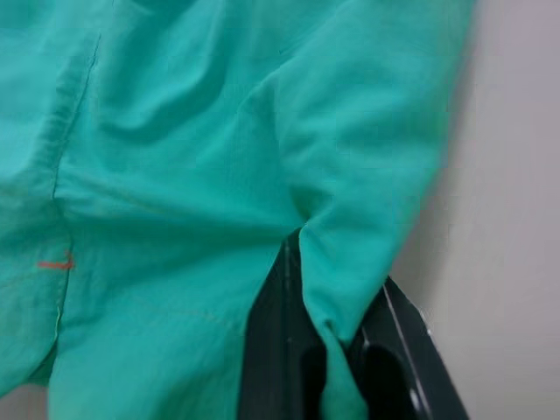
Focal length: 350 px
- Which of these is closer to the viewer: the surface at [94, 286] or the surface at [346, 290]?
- The surface at [346, 290].
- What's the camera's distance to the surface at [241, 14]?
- About 10.8 centimetres.
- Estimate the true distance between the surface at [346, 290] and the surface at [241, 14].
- About 9.2 centimetres.
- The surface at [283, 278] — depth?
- About 6.9 centimetres.
